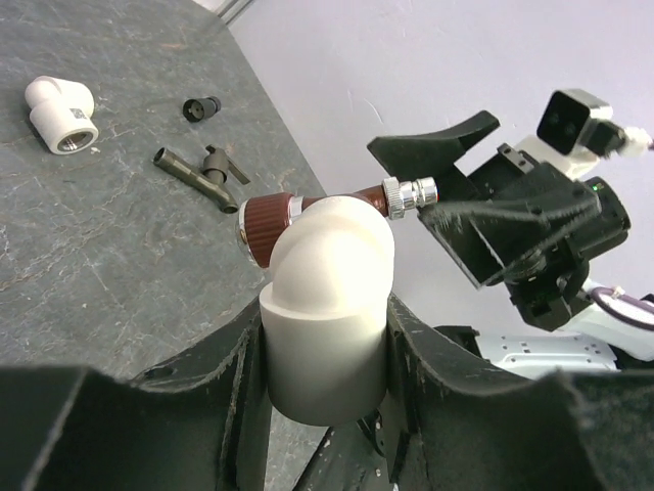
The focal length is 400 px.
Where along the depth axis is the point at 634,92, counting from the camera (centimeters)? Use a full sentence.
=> The estimated depth of the point at 634,92 from the camera is 65.8 centimeters.
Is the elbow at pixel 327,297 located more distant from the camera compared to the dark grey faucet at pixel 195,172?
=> no
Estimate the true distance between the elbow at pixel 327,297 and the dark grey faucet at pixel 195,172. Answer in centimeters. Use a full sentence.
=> Measured point to point, the elbow at pixel 327,297 and the dark grey faucet at pixel 195,172 are 38.2 centimeters apart.
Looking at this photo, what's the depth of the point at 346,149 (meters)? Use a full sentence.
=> From where the picture was taken, the point at 346,149 is about 0.829 meters away.
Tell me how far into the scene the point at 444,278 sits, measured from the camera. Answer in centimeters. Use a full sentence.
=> From the viewpoint of this photo, the point at 444,278 is 82.6 centimeters away.
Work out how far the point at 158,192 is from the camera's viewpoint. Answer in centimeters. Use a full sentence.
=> The point at 158,192 appears at a camera distance of 39.9 centimeters.
